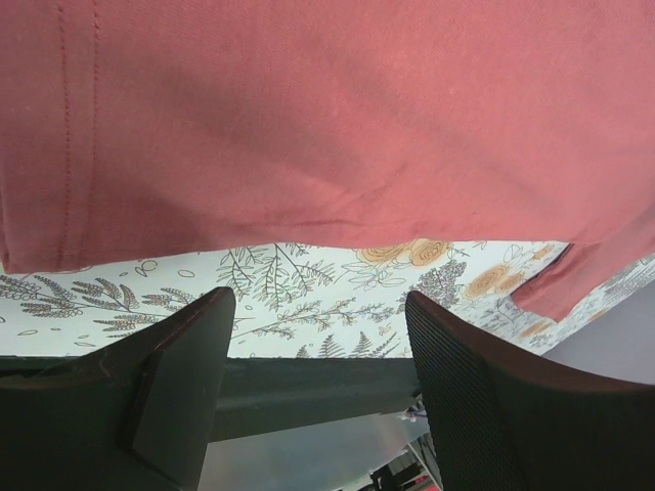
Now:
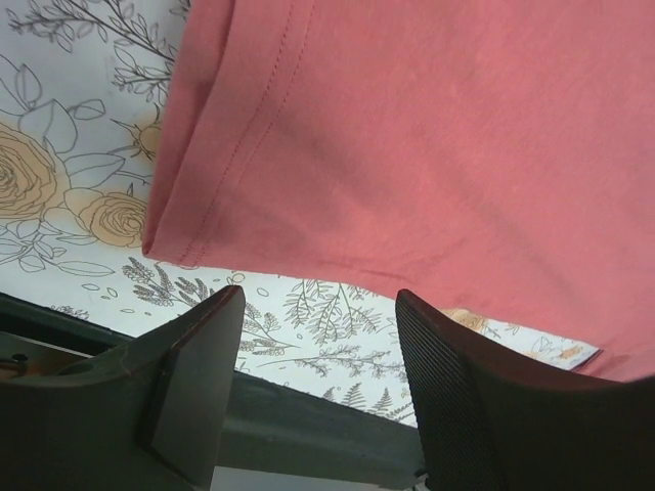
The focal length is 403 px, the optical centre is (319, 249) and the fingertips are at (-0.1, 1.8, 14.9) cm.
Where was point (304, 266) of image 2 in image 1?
[224, 235]
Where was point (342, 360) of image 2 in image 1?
[305, 318]
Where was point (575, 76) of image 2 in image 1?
out of view
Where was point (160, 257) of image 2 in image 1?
[27, 269]
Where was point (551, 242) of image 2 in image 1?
[505, 145]
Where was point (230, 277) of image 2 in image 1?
[139, 267]
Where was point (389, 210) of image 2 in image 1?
[304, 148]
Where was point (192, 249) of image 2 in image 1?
[66, 250]
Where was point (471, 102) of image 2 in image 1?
out of view
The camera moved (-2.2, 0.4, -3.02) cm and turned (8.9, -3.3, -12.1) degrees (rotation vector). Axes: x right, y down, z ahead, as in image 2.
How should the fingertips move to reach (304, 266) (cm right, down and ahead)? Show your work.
Match in image 1: (224, 235)
Lens distortion: small
Corrected for the turn = (224, 235) rotated by (-8.9, 3.3, 12.1) degrees = (246, 280)
Shift in x = 246 - 304 = -58 px
Pixels from centre = 246 - 319 = -73 px
Depth = (focal length * move right - pixels from centre * move ahead) / shift = (403 * (-2.2) - (-73) * (-3.02)) / (-58) = (-886.6 - 220.46) / (-58) = -1107.06 / (-58) = 19.1 cm
Right of the camera = (x - centre x) * depth / focal length = (304 - 319) * 19.1 / 403 = -0.7 cm
Down from the camera = (y - centre y) * depth / focal length = (266 - 249) * 19.1 / 403 = 0.8 cm
From the fingertips = (right, down, depth) - fingertips = (-0.7, 0.8, 19.1) - (-0.1, 1.8, 14.9) = (-0.6, -1.0, 4.2) cm
If I closed now, would that point be between the fingertips? no
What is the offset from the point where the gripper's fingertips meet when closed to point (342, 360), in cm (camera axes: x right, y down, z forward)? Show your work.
Match in image 1: (305, 318)
Lens distortion: small
Corrected for the turn = (305, 318) rotated by (-8.9, 3.3, 12.1) degrees = (307, 382)
Shift in x = 307 - 342 = -35 px
Pixels from centre = 307 - 319 = -12 px
Depth = (focal length * move right - pixels from centre * move ahead) / shift = (403 * (-2.2) - (-12) * (-3.02)) / (-35) = (-886.6 - 36.24) / (-35) = -922.84 / (-35) = 26.4 cm
Right of the camera = (x - centre x) * depth / focal length = (342 - 319) * 26.4 / 403 = 1.5 cm
Down from the camera = (y - centre y) * depth / focal length = (360 - 249) * 26.4 / 403 = 7.3 cm
From the fingertips = (right, down, depth) - fingertips = (1.5, 7.3, 26.4) - (-0.1, 1.8, 14.9) = (1.6, 5.5, 11.5) cm
If I closed now, would that point be between the fingertips? no
